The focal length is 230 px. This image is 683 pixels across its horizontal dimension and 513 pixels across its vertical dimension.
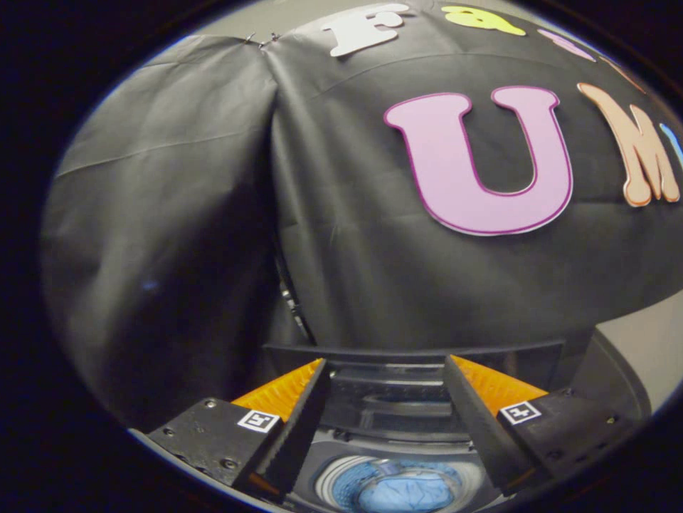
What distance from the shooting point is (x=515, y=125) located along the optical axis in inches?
8.95

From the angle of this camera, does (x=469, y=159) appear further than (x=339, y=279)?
No

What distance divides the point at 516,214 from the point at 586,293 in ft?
0.745

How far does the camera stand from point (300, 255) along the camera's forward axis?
0.441 metres

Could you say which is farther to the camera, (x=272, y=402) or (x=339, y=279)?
(x=339, y=279)

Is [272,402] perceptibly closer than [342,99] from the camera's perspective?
Yes

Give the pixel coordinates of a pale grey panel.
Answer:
(666,342)

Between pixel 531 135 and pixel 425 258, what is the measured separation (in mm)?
299

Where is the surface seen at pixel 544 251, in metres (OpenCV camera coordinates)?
(0.314, -0.014, 0.264)

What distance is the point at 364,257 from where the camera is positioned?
0.408m

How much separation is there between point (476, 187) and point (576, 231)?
195 millimetres

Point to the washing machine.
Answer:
(382, 445)

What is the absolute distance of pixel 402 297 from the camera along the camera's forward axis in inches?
15.60

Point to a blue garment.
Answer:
(400, 491)

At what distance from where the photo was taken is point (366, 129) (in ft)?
1.115

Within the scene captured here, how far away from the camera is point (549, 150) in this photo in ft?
0.688

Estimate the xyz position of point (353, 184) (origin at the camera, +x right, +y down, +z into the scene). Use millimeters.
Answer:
(16, -140, 382)

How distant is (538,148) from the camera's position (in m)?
0.219

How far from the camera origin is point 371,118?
330 millimetres

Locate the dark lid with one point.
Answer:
(417, 353)

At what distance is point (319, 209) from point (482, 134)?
31.1 centimetres
